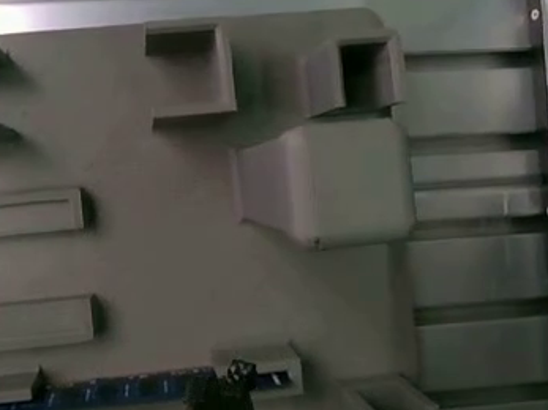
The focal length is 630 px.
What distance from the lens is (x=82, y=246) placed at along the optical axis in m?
0.27

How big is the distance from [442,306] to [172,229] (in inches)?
5.25

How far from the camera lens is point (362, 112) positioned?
29.2cm

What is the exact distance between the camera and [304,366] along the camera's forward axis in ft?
0.96

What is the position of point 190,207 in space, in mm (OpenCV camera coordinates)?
(-37, 1, 278)

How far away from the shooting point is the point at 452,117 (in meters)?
0.31

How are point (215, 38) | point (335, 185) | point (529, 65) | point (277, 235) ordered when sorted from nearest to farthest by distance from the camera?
1. point (335, 185)
2. point (215, 38)
3. point (277, 235)
4. point (529, 65)

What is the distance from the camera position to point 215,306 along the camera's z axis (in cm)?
28.2

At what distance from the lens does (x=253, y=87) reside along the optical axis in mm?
283

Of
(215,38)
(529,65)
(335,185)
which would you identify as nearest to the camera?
(335,185)

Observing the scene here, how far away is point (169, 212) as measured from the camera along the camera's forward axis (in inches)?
10.86

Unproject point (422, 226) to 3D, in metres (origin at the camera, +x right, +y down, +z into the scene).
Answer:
(0.069, 0.009, 0.311)

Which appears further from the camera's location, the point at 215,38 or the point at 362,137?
the point at 215,38

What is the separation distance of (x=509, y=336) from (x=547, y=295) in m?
0.03

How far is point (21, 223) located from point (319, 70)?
14.1cm

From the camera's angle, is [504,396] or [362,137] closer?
[362,137]

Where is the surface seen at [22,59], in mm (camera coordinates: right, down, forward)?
(-110, -64, 260)

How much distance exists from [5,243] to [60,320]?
4.2cm

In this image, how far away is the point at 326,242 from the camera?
0.483 feet

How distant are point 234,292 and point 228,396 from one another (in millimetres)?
135

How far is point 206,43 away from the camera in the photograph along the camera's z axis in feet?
0.85

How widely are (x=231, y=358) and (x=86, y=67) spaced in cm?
14.3
